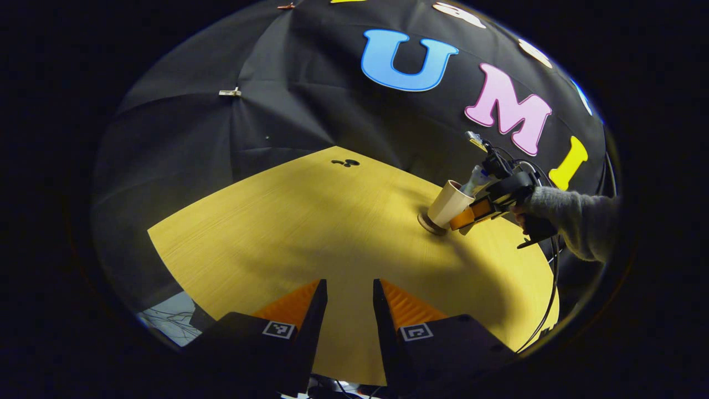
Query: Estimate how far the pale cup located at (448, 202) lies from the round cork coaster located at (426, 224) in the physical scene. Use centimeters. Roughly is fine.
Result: 8 cm.
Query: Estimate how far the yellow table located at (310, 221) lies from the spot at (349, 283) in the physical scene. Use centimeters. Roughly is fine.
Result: 14 cm.
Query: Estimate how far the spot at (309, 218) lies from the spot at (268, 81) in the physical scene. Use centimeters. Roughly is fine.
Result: 65 cm.
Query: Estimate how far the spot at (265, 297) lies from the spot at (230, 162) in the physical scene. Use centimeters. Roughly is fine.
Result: 62 cm.
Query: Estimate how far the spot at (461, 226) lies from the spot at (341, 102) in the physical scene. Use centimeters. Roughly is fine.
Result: 63 cm.
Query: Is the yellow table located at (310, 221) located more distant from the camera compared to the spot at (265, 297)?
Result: Yes.
